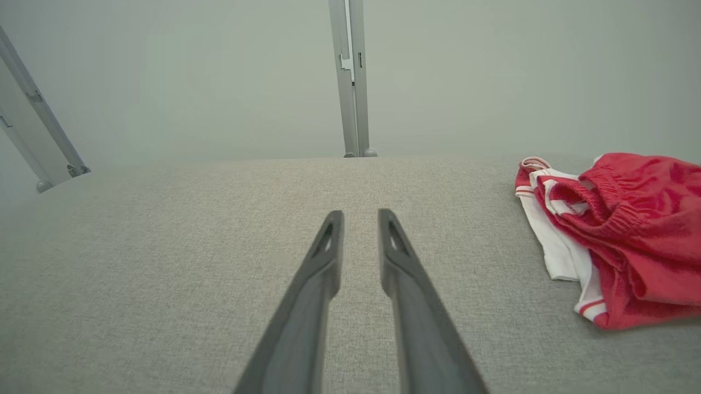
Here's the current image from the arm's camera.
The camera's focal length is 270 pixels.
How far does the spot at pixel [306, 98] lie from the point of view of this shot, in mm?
It's roughly 663mm from the lens.

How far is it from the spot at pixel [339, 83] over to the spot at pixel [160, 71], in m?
Around 0.462m, point to point.

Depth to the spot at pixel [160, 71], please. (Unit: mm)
That's 670mm.

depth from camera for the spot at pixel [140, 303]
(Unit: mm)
Maybe 245mm.

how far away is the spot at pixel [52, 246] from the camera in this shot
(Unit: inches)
About 12.8in.

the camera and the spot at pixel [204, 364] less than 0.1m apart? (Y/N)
N.

